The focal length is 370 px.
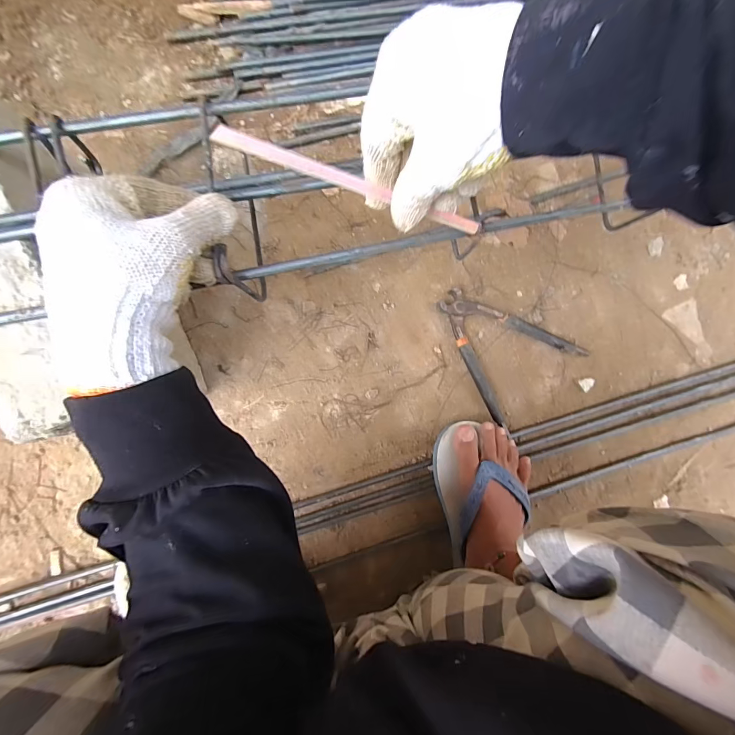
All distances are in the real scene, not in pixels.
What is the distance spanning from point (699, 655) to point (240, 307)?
47.5 cm

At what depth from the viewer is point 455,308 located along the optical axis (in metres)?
0.468

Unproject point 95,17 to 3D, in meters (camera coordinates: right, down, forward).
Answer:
(-0.334, -0.432, 0.462)

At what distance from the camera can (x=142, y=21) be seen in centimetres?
46.6

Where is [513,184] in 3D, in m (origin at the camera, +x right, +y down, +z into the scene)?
(0.206, -0.256, 0.499)

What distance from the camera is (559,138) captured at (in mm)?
146

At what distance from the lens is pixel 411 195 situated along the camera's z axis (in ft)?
0.724

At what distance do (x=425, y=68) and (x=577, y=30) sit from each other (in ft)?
0.237

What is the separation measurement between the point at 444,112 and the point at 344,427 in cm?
36.4

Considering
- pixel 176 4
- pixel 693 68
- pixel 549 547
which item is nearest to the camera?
pixel 693 68

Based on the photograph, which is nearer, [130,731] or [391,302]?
[130,731]

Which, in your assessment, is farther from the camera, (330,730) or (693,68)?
(330,730)

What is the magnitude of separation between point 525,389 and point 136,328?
1.490 feet

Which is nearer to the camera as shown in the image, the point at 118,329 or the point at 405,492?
the point at 118,329

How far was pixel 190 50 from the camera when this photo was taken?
468 millimetres

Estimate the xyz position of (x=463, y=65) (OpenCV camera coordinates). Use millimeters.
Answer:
(46, -144, 170)

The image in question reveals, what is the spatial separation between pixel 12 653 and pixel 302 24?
65.0 centimetres

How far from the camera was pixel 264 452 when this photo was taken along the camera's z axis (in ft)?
1.534

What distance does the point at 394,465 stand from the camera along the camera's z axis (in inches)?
18.90

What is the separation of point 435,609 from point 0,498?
20.77 inches

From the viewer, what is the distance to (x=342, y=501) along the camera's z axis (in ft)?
1.550

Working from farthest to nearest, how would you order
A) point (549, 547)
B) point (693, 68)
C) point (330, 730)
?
point (549, 547) → point (330, 730) → point (693, 68)

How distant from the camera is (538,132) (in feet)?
0.483
